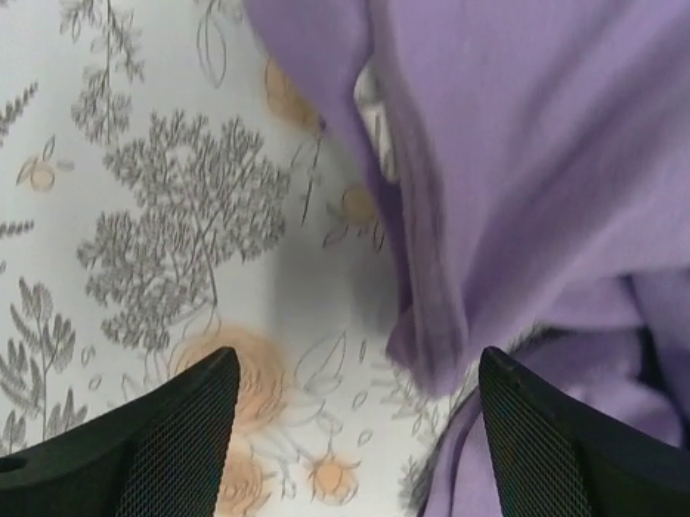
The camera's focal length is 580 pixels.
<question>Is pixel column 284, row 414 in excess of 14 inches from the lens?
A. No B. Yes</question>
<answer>A</answer>
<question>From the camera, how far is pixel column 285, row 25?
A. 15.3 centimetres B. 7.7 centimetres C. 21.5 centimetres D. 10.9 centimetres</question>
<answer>A</answer>
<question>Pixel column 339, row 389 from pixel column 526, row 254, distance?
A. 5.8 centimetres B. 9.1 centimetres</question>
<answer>B</answer>
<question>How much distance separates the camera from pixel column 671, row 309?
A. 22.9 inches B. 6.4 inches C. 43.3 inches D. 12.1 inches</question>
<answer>B</answer>
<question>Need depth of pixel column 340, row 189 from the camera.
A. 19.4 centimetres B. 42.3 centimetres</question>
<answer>A</answer>
